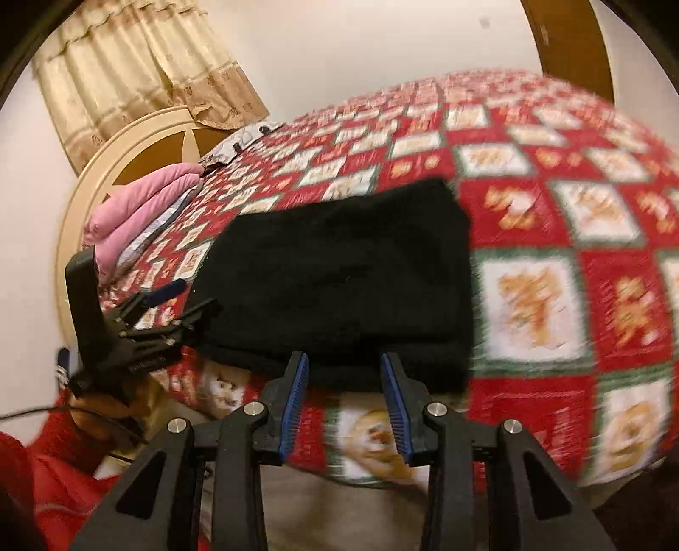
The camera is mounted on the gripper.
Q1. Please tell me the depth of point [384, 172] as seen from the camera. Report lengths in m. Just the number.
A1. 0.305

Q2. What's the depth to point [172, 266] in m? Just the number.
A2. 0.426

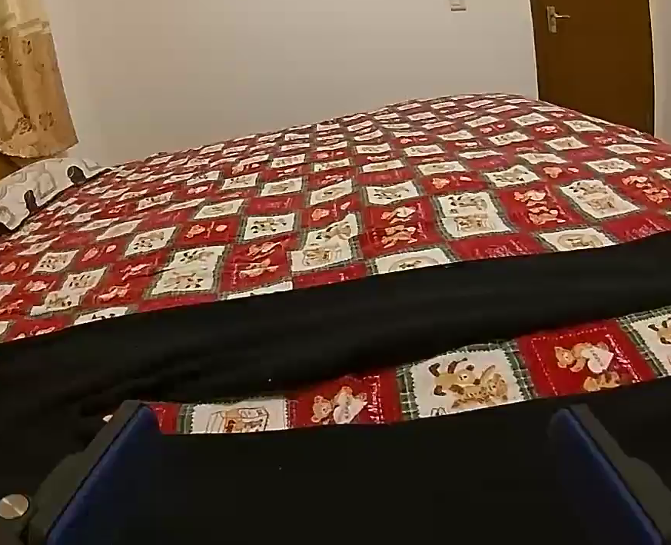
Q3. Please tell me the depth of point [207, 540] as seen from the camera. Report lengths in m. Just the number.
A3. 0.238

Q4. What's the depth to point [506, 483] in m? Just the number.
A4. 0.241

